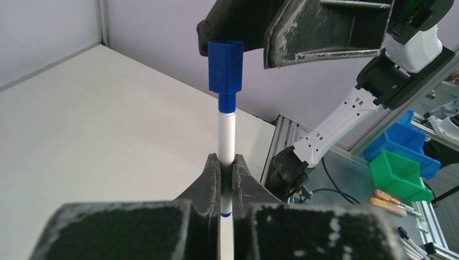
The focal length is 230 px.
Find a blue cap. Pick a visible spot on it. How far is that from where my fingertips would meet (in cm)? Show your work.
Where the fingertips would meet: pixel (228, 158), depth ≈ 14.9 cm
Blue cap: pixel (225, 51), depth ≈ 10.0 cm
Ahead = object depth − fingertip depth = 10.0 − 14.9 = -4.9 cm
Right of the fingertips ≈ -0.1 cm
Down from the fingertips ≈ -5.2 cm
Straight-line distance = √(ahead² + right² + down²) = √((-4.9)² + (-0.1)² + (-5.2)²) = 7.1 cm
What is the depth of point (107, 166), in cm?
54.2
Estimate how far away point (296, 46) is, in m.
0.092
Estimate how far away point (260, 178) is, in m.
0.651
